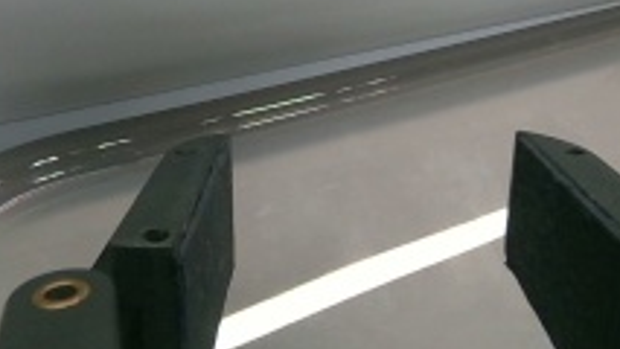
> The spot at (33, 106) and the grey tray at (417, 88): distance? Use a full sentence.
The estimated distance from the grey tray at (417, 88) to the spot at (33, 106) is 10.1 cm.
> Answer this for the image: the spot at (50, 10) closer to the camera than the grey tray at (417, 88)? Answer yes or no.
Yes
> Tell me how far it is between the spot at (42, 155) and the spot at (269, 301). Use a full sentence.
A string stretched from the spot at (42, 155) to the spot at (269, 301) would measure 6.0 cm.
> Is the spot at (176, 228) farther from the camera than the spot at (33, 106)? Answer yes or no.
No
> Length of the straight line joining the spot at (176, 228) and the spot at (50, 10)? Use a full sentence.
The straight-line distance between the spot at (176, 228) and the spot at (50, 10) is 6.6 cm.
> I'm trying to figure out if the spot at (269, 301) or the spot at (286, 114) is closer to the camera. Which? Use a full sentence.
Of the spot at (269, 301) and the spot at (286, 114), the one in front from the camera's view is the spot at (269, 301).
> depth from camera for the spot at (42, 155)
Use a full sentence.
Along the camera's viewing axis, the spot at (42, 155) is 14.1 cm out.
> Depth reading at the spot at (48, 94)? Use a full sentence.
From where the picture was taken, the spot at (48, 94) is about 14.0 cm away.
